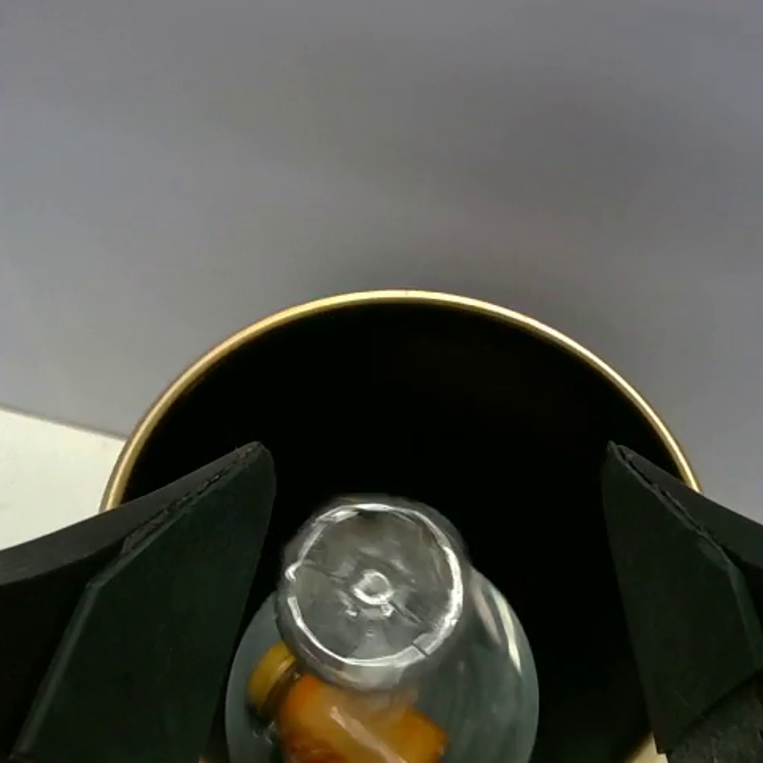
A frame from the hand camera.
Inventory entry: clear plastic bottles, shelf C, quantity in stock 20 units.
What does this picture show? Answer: A gripper is positioned over a dark round container with a gold rim, with a clear rounded object and something orange and yellow at the bottom of the view.
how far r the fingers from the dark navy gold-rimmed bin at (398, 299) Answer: about 0.157 meters
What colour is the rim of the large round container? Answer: The rim is gold.
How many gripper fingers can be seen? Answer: Two fingers
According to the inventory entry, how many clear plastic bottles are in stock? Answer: There are 20 units in stock.
